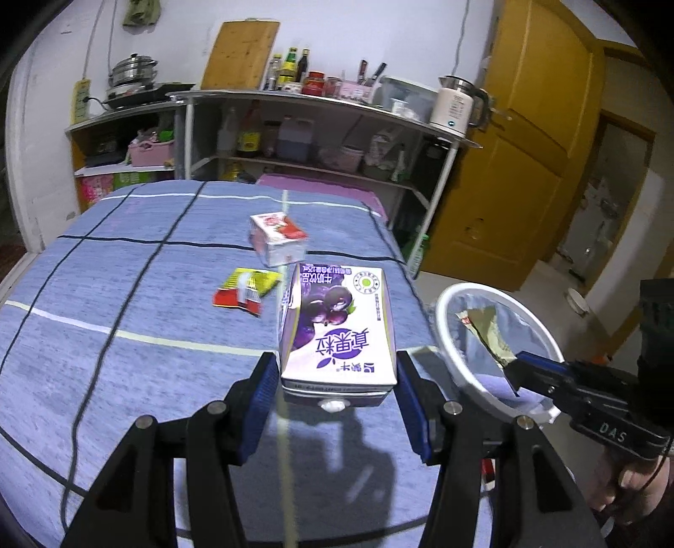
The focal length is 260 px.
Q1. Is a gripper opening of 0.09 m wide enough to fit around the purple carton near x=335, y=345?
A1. Yes

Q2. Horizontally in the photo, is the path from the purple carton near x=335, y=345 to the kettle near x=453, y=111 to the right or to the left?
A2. Right

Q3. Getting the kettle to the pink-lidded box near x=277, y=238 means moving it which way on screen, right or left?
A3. Left

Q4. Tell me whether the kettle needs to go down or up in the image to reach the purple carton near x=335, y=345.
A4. Down

